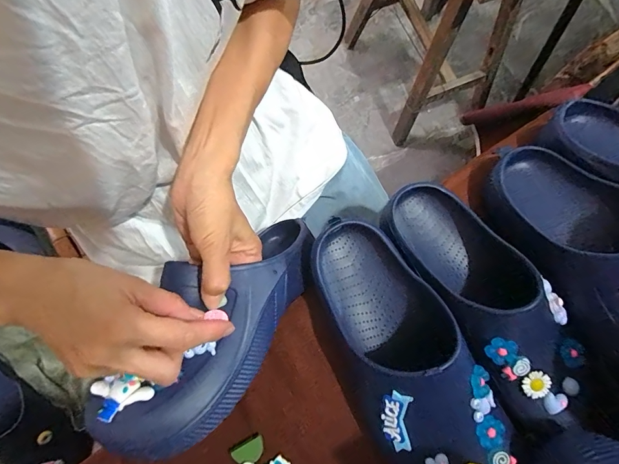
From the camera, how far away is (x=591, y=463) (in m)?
0.250

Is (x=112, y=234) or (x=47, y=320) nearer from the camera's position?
(x=47, y=320)

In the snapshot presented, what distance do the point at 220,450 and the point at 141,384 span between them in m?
0.121

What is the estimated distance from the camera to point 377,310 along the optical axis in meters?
0.353

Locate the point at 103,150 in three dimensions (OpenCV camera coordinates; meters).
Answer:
(-0.149, -0.060, 0.267)

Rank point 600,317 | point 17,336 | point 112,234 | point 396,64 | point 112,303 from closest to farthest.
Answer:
1. point 112,303
2. point 600,317
3. point 112,234
4. point 17,336
5. point 396,64

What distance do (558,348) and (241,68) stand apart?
379 mm

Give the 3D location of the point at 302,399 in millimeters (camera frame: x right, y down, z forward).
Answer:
(-7, 166, 360)

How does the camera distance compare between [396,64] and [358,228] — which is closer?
[358,228]

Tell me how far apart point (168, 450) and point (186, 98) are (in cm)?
26.2

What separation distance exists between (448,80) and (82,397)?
1.194 meters

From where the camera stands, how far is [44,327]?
0.247m

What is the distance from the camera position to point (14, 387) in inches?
29.75

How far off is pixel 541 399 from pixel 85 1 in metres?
0.424

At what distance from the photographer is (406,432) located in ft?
0.976

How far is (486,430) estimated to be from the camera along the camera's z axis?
0.293 m

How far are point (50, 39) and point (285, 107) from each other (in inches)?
11.24

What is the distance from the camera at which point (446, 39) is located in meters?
0.828

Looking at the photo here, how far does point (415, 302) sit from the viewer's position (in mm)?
343

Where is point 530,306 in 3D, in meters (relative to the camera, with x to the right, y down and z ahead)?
(0.177, 0.060, 0.287)

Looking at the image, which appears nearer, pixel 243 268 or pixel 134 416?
pixel 134 416

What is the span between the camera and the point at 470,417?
29.1 centimetres

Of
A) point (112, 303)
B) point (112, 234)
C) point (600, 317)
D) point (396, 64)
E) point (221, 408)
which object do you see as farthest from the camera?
point (396, 64)
